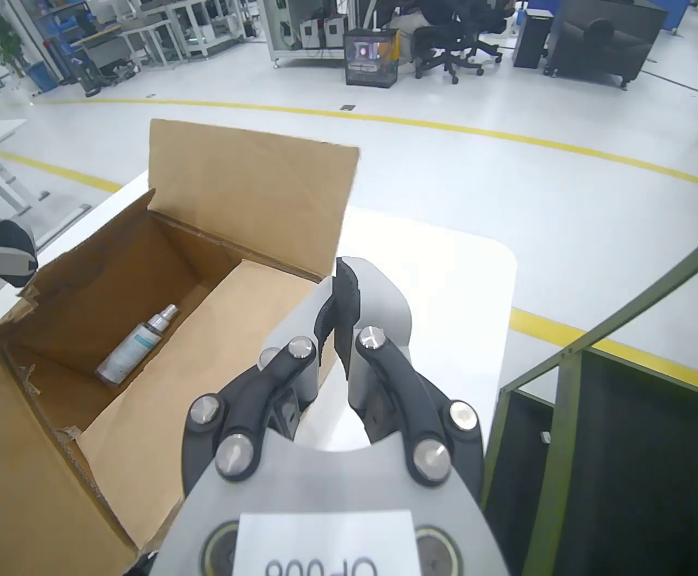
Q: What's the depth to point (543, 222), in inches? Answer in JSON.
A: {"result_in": 50.0}
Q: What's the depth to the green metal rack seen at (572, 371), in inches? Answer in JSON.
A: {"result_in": 17.9}
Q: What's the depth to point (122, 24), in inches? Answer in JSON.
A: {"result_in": 136.4}
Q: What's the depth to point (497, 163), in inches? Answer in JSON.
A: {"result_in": 61.9}
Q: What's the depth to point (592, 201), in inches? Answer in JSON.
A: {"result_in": 51.7}
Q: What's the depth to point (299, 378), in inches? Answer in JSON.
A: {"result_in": 3.2}
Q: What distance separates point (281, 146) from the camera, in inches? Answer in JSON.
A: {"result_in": 9.7}
